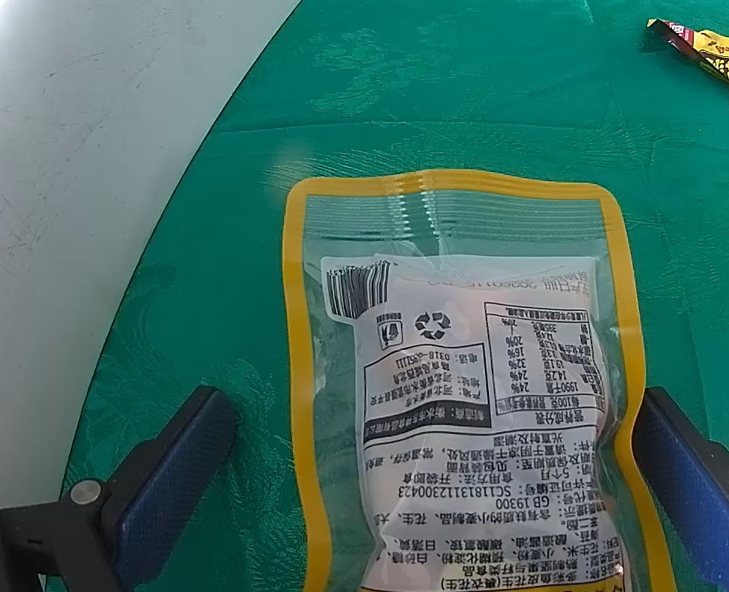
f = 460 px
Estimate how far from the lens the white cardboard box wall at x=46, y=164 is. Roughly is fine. Maybe 10 centimetres.
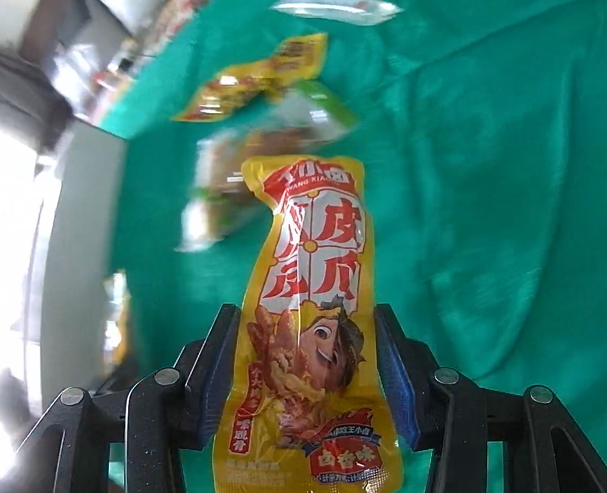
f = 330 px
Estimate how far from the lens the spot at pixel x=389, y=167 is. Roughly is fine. Maybe 18 centimetres.
